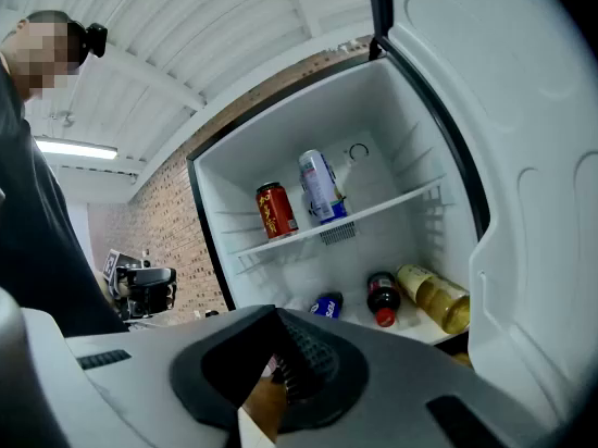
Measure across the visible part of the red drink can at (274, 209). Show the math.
Actual size ≈ 7.0 cm
Edge pixels: (260, 214), (289, 205)
Apparent size = √((289 - 260)² + (214 - 205)²) = 30 px
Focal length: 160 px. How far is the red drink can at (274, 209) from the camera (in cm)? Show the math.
Depth = focal length · actual size / apparent size = 160 · 7.0 / 30 = 37.3 cm
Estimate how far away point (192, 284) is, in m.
1.956
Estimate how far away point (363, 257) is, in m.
0.418
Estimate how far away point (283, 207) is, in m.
0.370
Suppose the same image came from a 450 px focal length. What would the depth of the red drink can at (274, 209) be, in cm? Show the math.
Depth = focal length · actual size / apparent size = 450 · 7.0 / 30 = 105.0 cm
